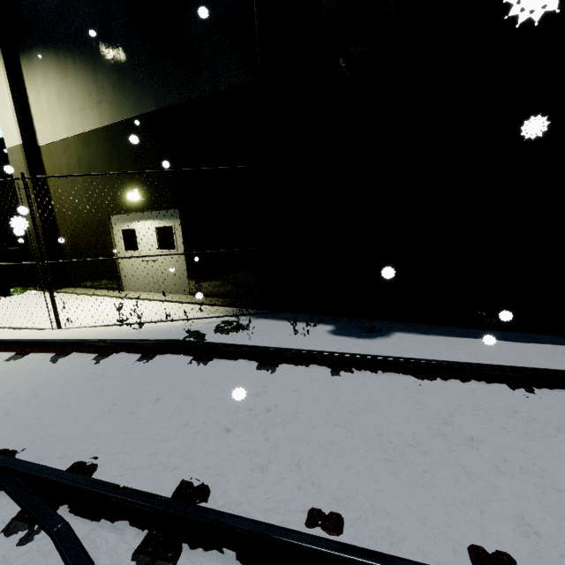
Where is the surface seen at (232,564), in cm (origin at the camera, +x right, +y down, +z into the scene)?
(-26, 147, 147)

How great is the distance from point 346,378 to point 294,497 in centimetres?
150

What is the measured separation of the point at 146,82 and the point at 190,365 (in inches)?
300

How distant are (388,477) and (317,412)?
83 centimetres

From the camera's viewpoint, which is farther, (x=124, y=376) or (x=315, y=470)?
(x=124, y=376)

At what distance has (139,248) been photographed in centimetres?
883

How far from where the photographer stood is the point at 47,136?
9.45 meters

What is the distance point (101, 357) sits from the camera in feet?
13.2

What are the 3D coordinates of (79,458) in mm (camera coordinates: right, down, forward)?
(-1597, 1382, 2217)

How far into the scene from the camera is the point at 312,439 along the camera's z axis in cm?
229

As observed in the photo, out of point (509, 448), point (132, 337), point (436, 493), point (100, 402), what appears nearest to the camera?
point (436, 493)

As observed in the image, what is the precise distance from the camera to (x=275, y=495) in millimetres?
1813

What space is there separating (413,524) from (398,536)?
5.2 inches

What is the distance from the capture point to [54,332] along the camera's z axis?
5477mm

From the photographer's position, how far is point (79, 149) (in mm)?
8914

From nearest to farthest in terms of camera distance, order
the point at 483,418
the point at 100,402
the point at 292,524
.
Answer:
the point at 292,524 < the point at 483,418 < the point at 100,402

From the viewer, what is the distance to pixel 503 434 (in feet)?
7.39

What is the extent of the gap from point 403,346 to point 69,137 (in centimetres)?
1133

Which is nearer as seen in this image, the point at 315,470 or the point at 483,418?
the point at 315,470

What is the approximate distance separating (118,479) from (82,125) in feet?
33.9

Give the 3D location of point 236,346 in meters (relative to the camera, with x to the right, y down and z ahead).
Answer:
(-0.61, 0.84, 3.71)

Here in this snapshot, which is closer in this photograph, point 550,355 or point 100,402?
point 100,402

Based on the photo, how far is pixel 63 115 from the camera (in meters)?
8.91
